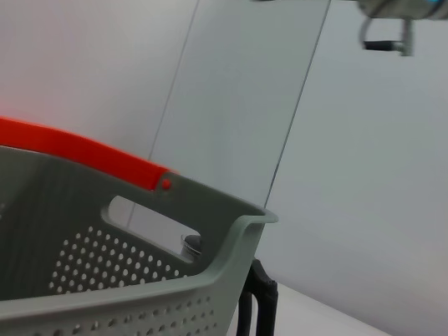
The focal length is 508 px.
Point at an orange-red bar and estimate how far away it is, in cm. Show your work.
Position in the image: (84, 154)
Edge pixels: (78, 162), (86, 137)
Span in pixels = √((86 − 78)² + (162 − 137)²) = 26 px
Physical span ≈ 2.4 cm
Distance = focal length × physical span ÷ span in pixels = 508 × 2.4 ÷ 26 = 46.9 cm
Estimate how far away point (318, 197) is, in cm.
92.9
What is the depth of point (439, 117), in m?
0.86
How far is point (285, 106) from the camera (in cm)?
90.2
